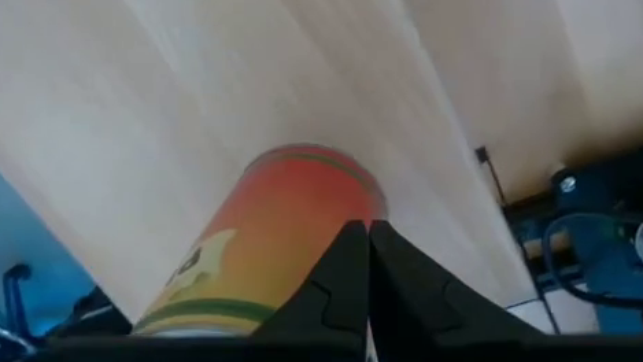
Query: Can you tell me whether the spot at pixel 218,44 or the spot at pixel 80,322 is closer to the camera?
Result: The closer one is the spot at pixel 218,44.
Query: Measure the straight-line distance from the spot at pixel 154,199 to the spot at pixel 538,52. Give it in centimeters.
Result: About 25 cm, straight-line.
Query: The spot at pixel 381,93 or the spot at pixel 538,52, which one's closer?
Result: It's the spot at pixel 381,93.
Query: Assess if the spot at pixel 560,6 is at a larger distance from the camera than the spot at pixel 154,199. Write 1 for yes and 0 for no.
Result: 1
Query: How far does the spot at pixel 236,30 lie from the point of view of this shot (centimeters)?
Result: Its depth is about 16 cm.
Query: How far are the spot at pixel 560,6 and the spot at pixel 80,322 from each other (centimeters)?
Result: Around 54 cm, point to point.
